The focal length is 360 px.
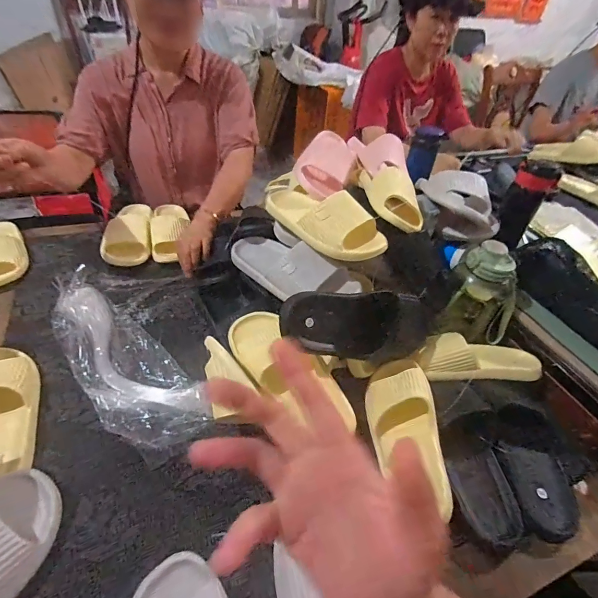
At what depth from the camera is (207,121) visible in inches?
36.78

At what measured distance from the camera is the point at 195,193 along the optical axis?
1.003m

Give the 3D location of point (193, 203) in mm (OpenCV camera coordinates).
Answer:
(-298, -270, 1016)

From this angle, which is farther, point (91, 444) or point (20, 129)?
point (20, 129)

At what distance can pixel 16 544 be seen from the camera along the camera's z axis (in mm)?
377

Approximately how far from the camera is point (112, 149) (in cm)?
93.8

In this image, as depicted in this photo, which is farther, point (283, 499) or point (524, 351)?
point (524, 351)

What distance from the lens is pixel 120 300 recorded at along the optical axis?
698 millimetres

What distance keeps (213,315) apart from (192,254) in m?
0.144

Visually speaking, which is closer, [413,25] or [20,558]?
[20,558]

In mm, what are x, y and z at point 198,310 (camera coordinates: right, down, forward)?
(-205, 24, 730)

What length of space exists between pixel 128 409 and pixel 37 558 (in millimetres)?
192

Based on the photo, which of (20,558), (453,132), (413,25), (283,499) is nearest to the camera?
(283,499)

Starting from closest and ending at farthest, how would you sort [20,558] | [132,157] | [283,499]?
[283,499]
[20,558]
[132,157]

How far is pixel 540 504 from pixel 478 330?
0.962ft

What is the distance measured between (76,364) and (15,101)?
2111 mm

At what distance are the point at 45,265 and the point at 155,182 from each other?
1.174 ft

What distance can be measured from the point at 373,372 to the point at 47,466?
482mm

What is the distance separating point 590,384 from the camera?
1.870 feet

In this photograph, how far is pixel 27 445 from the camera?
1.558 feet

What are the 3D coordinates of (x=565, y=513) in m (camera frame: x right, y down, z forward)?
(0.372, 0.300, 0.497)

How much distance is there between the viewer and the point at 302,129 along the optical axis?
8.480 feet

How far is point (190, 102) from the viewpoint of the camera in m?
0.913
